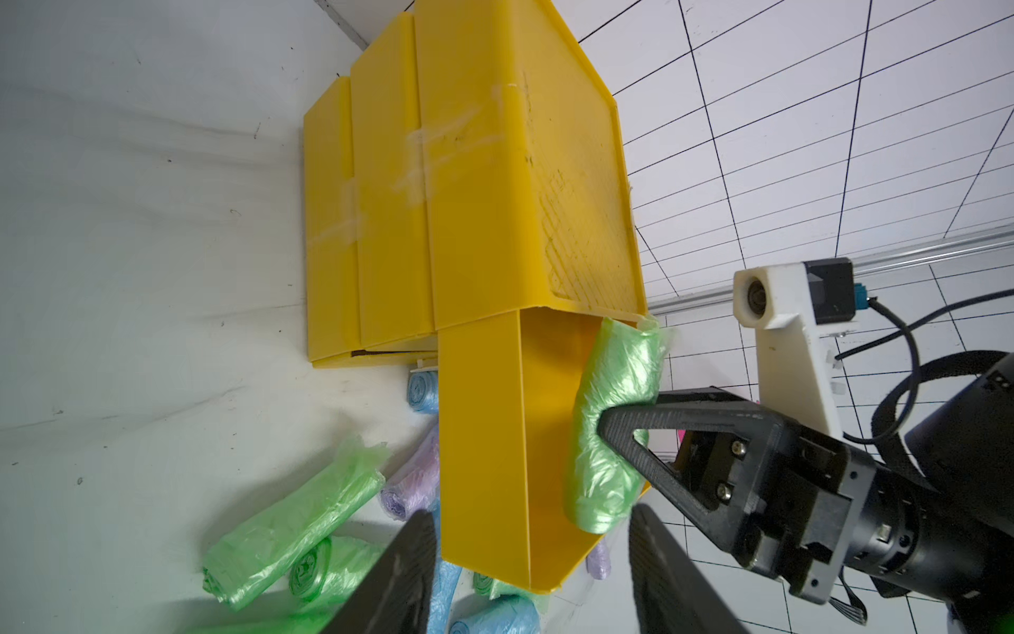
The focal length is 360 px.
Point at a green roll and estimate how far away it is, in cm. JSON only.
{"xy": [258, 551], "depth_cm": 21.5}
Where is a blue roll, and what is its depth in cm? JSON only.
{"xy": [424, 399], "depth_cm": 34.4}
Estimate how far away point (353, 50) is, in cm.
37.9
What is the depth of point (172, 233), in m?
0.233
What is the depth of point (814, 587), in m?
0.147
